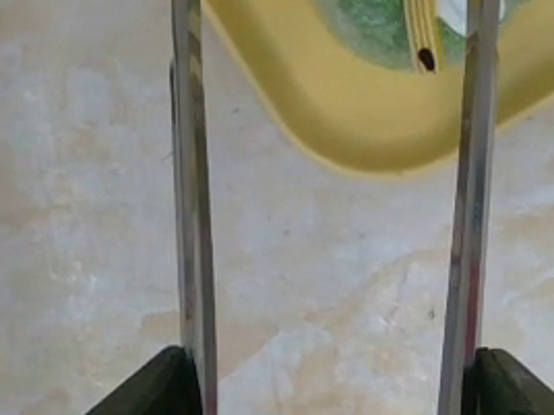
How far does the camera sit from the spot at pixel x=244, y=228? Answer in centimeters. Approximately 26.8 centimeters.
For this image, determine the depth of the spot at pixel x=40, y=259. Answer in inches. Somewhere near 10.9 inches.
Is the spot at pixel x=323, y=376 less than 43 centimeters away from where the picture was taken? yes
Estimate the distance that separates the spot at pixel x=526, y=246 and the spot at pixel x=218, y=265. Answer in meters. Somewhere around 0.092 meters.
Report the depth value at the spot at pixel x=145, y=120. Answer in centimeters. Roughly 26.4 centimeters from the viewpoint.
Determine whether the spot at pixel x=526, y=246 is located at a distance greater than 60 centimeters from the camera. no
